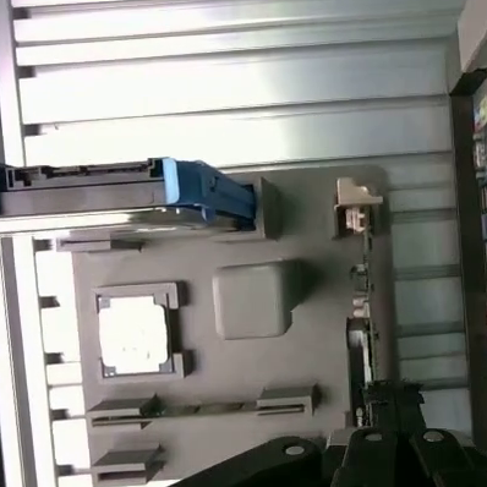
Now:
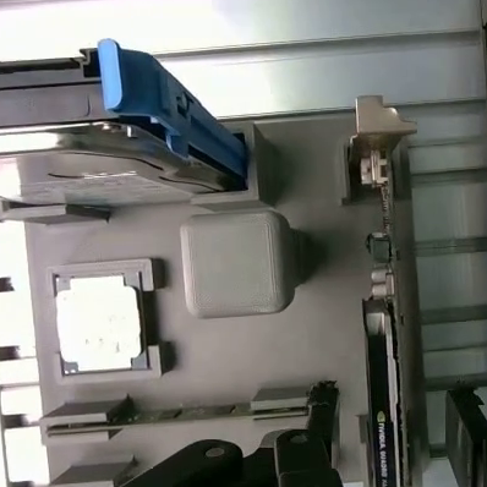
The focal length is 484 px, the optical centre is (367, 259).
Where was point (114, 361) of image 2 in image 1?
[145, 366]
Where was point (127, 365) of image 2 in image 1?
[156, 369]
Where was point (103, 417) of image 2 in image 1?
[137, 412]
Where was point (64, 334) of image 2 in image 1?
[104, 344]
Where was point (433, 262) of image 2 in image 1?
[410, 285]
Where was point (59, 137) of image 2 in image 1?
[129, 216]
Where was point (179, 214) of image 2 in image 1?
[200, 247]
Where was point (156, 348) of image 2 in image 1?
[179, 355]
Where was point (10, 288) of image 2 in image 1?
[57, 304]
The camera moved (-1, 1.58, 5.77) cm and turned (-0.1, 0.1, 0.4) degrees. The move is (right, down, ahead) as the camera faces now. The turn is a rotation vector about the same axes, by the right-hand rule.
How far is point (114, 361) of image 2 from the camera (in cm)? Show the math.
Match in image 1: (145, 366)
Lens distortion: small
Corrected for the turn = (145, 366) rotated by (0.1, -0.1, -0.4) degrees = (145, 367)
Disparity in x = 145 - 114 = 31 px
Pixels from centre = 145 - 367 = -222 px
Depth = (focal length · move right - pixels from centre · move ahead) / disparity = (484 · (-1) - (-222) · 5.77) / 31 = (-484 - (-1280.94)) / 31 = 796.94 / 31 = 25.7 cm
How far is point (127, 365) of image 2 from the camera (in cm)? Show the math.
Match in image 1: (156, 369)
Lens distortion: small
Corrected for the turn = (156, 369) rotated by (0.1, -0.1, -0.4) degrees = (156, 370)
Disparity in x = 156 - 127 = 29 px
Pixels from centre = 156 - 367 = -211 px
Depth = (focal length · move right - pixels from centre · move ahead) / disparity = (484 · (-1) - (-211) · 5.77) / 29 = (-484 - (-1217.47)) / 29 = 733.47 / 29 = 25.3 cm
